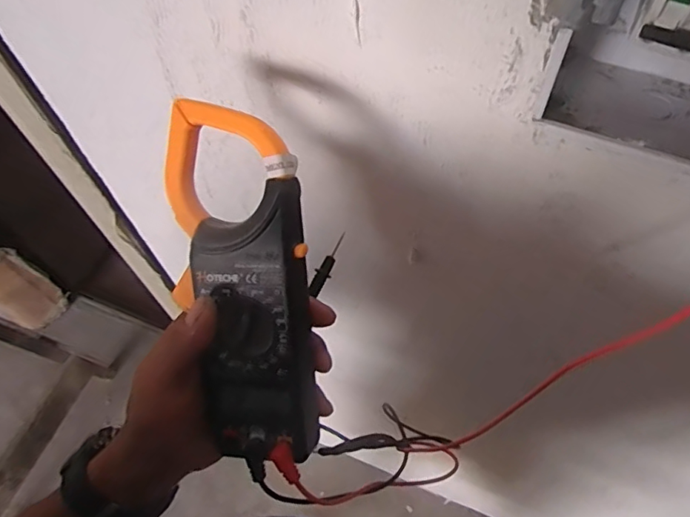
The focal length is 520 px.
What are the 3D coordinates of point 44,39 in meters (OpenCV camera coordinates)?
(-0.239, -0.175, 0.434)

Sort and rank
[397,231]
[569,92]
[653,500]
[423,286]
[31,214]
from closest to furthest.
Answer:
[569,92] → [397,231] → [423,286] → [653,500] → [31,214]

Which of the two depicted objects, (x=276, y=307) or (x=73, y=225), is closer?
(x=276, y=307)

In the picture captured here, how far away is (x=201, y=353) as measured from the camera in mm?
328

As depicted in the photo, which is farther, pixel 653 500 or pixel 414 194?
pixel 653 500

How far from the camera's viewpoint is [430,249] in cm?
46.7

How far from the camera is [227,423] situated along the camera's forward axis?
34.1cm

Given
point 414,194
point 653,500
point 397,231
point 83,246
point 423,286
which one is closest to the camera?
point 414,194

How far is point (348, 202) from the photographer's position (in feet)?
1.440

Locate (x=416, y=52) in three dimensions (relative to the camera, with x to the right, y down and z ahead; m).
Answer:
(0.040, -0.115, 0.289)

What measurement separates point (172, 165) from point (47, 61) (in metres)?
0.224

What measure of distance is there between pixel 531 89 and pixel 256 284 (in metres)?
0.191

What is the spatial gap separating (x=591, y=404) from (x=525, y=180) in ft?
1.177

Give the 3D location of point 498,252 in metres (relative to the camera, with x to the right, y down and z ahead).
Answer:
(0.127, -0.005, 0.421)

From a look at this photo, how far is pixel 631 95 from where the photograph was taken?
0.304 m

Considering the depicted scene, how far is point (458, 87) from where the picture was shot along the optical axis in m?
0.296

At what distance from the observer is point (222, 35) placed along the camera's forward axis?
0.340 metres

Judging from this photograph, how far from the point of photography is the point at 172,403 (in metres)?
0.321

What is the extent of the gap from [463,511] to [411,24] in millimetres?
1464

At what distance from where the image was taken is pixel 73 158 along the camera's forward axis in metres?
0.589

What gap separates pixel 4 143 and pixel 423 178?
1395 mm

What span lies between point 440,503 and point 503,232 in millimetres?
1287
